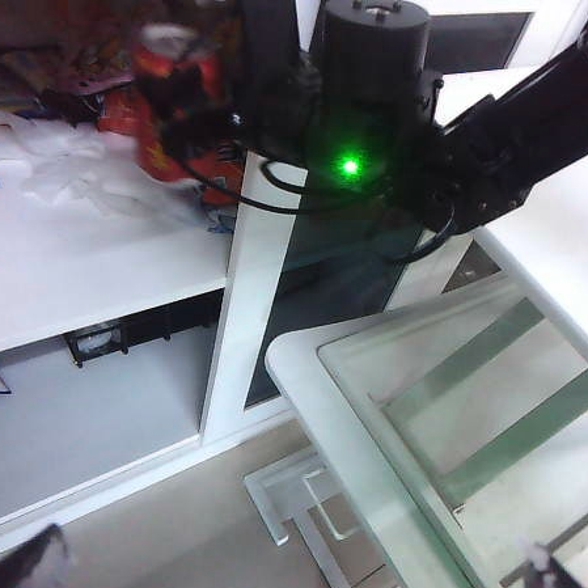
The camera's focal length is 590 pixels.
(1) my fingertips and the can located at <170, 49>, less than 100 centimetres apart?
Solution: yep
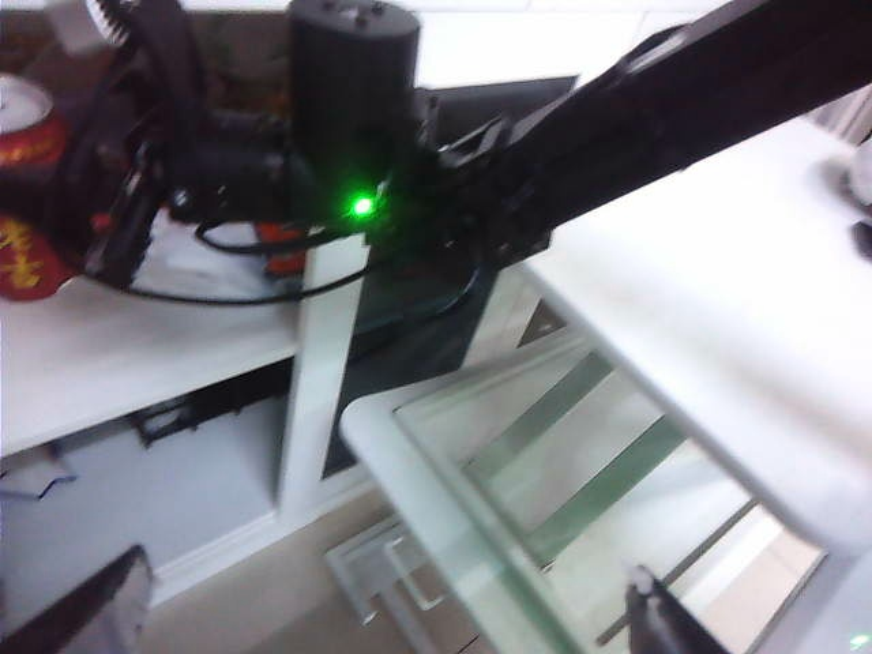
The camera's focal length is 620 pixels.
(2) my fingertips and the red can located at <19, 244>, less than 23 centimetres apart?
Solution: nope
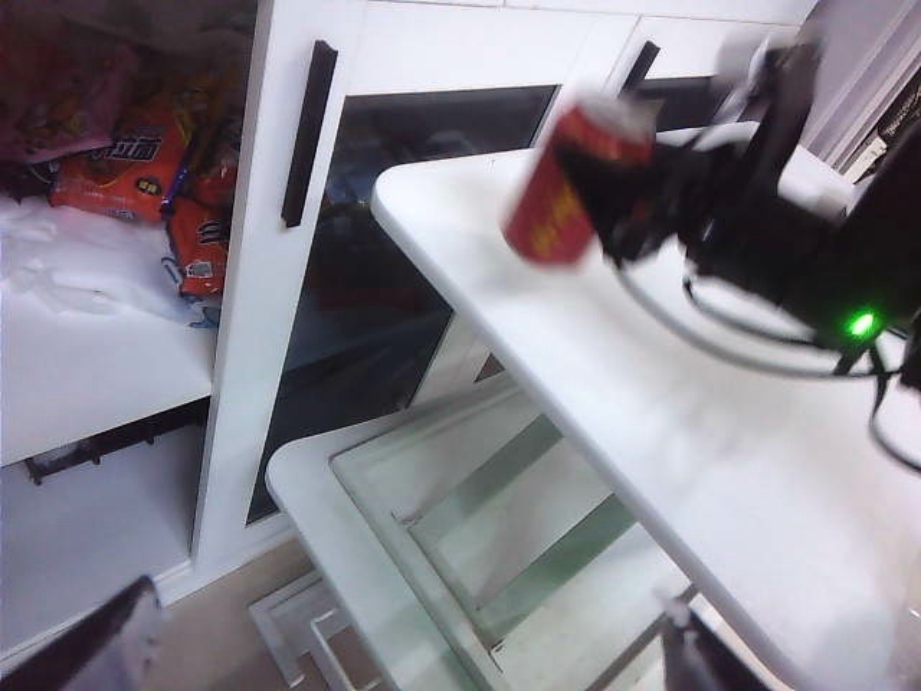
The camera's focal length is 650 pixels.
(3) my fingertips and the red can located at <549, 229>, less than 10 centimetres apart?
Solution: nope
